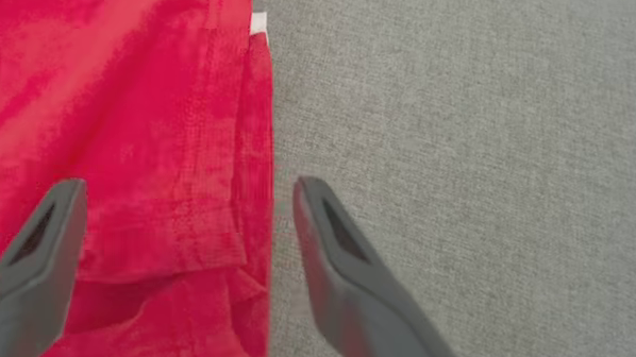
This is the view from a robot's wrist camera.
- Can you see whether the point at (377, 319) or the stitched hem @ (228, 107) is farther from the camera? Reply in plain English.
- Between the point at (377, 319) and the stitched hem @ (228, 107), the one lying at greater depth is the stitched hem @ (228, 107).
- Can you see whether the point at (47, 316) or the point at (296, 96) is farther from the camera? Reply in plain English.
- Between the point at (47, 316) and the point at (296, 96), the one lying at greater depth is the point at (296, 96).
- Can you see whether the point at (424, 355) or the point at (69, 174) is farther from the camera? Reply in plain English.
- Between the point at (424, 355) and the point at (69, 174), the one lying at greater depth is the point at (69, 174).
